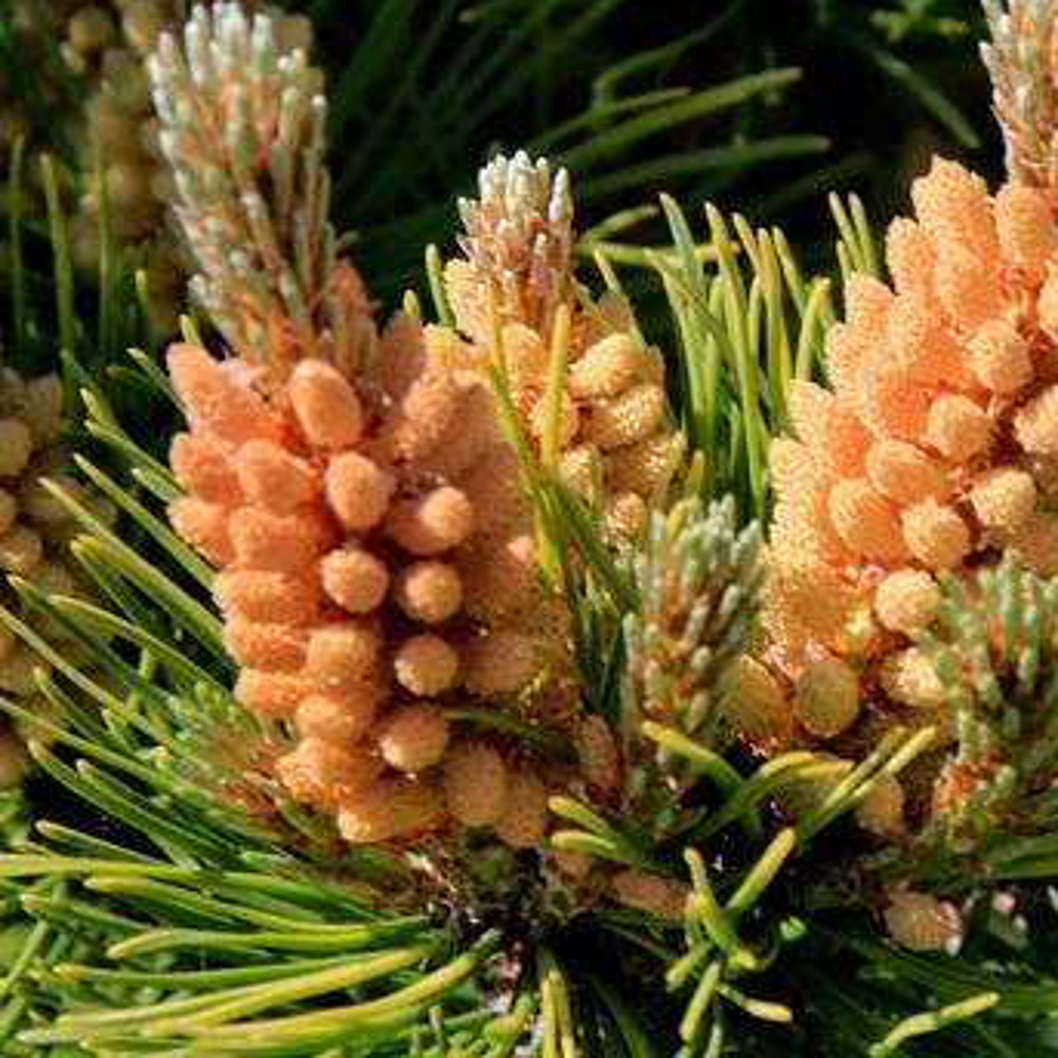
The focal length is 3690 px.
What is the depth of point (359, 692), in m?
0.249
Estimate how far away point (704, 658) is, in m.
0.249
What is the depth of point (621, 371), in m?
0.267
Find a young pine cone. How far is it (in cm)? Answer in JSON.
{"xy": [945, 451], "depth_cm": 26.0}
